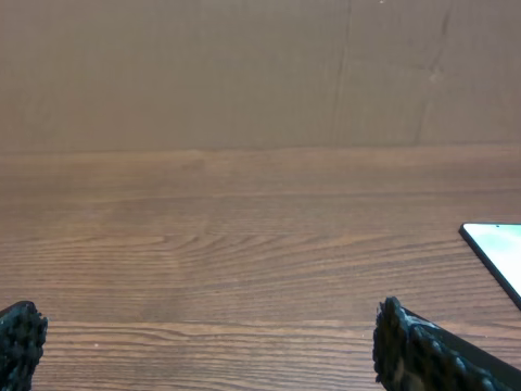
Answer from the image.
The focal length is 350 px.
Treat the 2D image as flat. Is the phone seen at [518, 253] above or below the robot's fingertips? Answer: The phone seen at [518, 253] appears above the robot's fingertips in the 2D image.
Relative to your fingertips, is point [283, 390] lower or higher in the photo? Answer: Point [283, 390] is lower in the photo.
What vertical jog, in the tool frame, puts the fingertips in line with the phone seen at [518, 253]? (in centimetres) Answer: Move the gripper 13.0 centimeters down.
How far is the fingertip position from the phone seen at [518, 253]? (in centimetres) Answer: 39.1 centimeters in a straight line.
